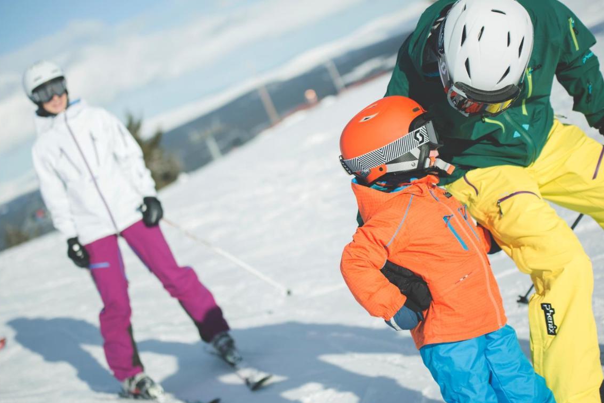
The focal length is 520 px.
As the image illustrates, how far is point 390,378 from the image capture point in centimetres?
347

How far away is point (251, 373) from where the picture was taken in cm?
412

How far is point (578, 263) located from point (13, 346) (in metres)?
7.05

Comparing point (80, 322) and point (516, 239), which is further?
point (80, 322)

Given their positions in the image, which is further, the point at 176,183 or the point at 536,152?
the point at 176,183

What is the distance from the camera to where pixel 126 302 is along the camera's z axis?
4.22 meters

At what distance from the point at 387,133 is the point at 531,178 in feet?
2.82

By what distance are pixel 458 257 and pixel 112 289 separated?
9.60 ft

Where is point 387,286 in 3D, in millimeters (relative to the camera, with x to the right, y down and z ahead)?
(365, 362, 2204)

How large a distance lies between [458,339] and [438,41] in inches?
53.6

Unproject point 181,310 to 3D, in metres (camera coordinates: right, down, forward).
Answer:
(-1.47, 1.33, 6.34)

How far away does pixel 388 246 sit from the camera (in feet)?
7.21

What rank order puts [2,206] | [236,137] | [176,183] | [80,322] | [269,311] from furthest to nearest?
[236,137], [2,206], [176,183], [80,322], [269,311]

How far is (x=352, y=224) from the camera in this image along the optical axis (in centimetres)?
669

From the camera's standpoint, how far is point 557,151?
269 cm

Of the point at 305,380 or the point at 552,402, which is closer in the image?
the point at 552,402

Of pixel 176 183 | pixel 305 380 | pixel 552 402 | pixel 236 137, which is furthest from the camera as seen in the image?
pixel 236 137

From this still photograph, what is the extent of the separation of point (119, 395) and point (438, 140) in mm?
3619

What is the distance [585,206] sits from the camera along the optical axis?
8.91 feet

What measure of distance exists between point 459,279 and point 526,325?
156 cm

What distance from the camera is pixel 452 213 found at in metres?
2.37

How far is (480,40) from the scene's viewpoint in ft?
7.22

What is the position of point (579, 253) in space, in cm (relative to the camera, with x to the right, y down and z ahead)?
(126, 23, 234)
